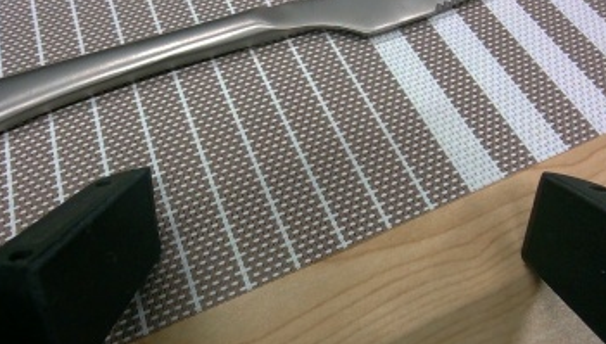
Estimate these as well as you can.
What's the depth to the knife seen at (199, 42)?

Estimated at 0.116 meters.

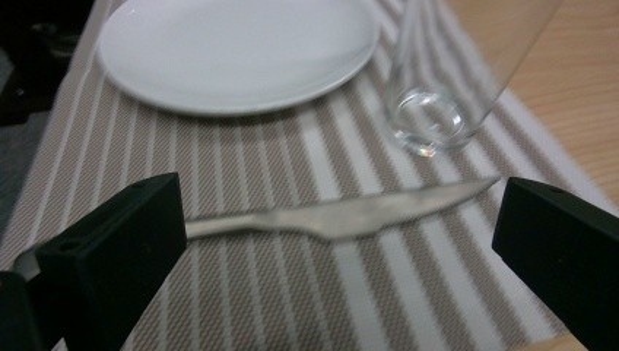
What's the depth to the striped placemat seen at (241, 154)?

Estimated at 0.182 meters.

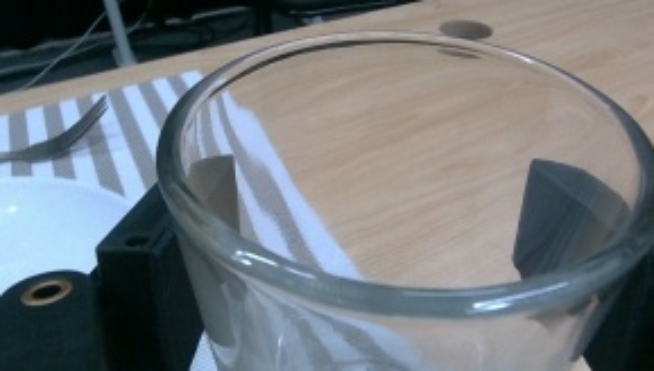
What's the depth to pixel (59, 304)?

Estimated at 0.065 meters.

